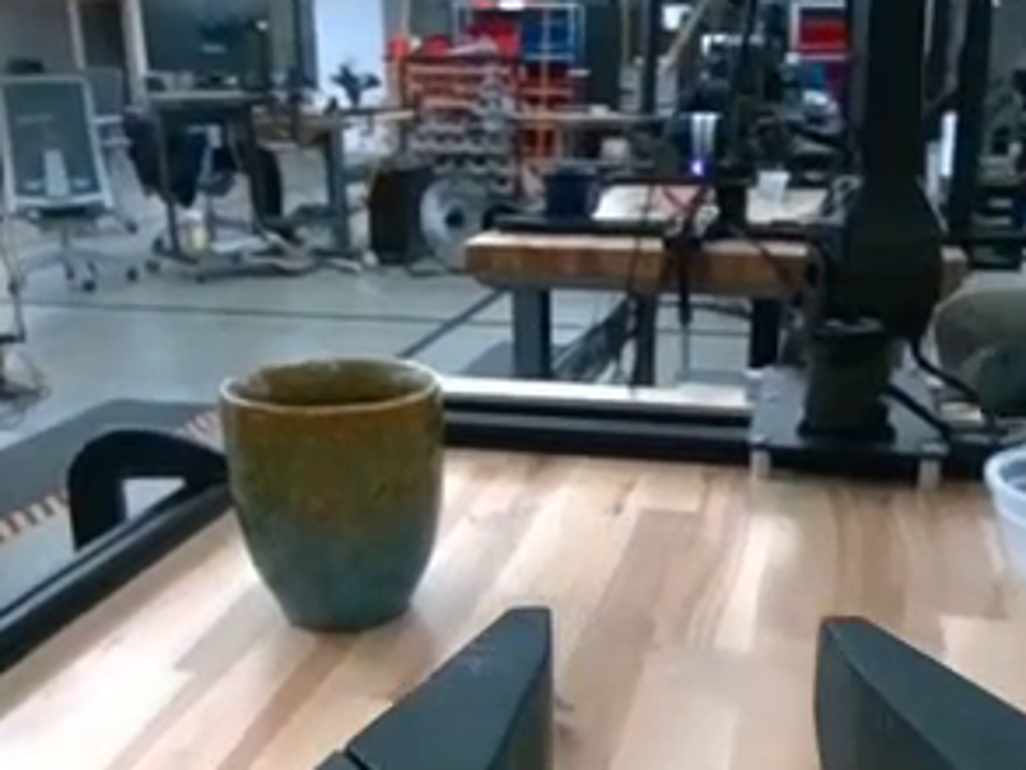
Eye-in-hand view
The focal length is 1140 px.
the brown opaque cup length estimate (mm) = 132
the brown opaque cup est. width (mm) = 94
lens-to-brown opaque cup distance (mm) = 491
